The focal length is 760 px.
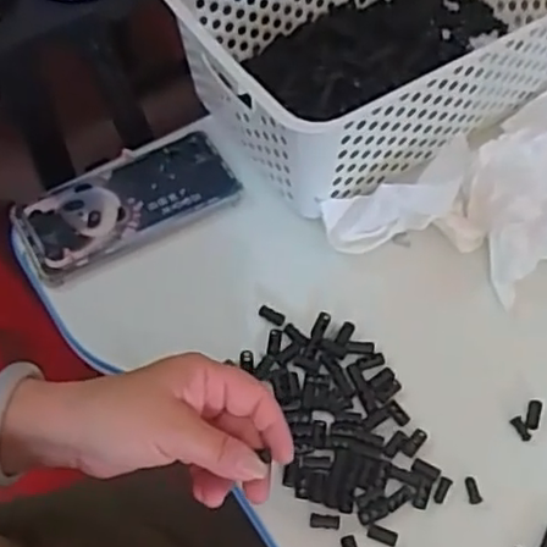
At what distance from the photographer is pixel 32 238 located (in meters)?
0.58

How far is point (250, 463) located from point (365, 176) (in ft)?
0.83

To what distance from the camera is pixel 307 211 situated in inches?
22.94

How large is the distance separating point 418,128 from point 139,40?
28.6 centimetres

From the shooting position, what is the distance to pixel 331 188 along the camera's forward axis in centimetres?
55.8

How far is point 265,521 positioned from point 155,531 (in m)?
0.13

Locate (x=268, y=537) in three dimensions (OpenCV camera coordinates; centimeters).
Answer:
(-0.3, 16.1, 44.8)

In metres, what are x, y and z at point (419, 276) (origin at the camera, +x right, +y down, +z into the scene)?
(0.107, 0.003, 0.558)

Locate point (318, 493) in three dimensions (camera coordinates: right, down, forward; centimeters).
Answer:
(2.8, 13.9, 46.7)

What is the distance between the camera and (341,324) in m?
0.53

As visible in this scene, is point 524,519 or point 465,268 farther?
point 465,268

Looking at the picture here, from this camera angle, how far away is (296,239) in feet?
1.90

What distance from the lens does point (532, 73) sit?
23.89 inches

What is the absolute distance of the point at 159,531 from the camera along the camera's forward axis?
1.787ft

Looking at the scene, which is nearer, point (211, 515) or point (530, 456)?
point (530, 456)

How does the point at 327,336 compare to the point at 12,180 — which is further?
the point at 12,180

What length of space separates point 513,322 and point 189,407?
9.68 inches

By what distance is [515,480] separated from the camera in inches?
18.30

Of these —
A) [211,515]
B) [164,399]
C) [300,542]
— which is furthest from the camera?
[211,515]

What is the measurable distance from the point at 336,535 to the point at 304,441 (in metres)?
0.06

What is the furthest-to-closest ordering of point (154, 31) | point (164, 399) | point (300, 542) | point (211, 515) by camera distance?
point (154, 31), point (211, 515), point (300, 542), point (164, 399)

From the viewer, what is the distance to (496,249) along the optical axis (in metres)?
0.55

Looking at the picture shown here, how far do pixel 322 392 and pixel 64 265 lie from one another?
0.22m
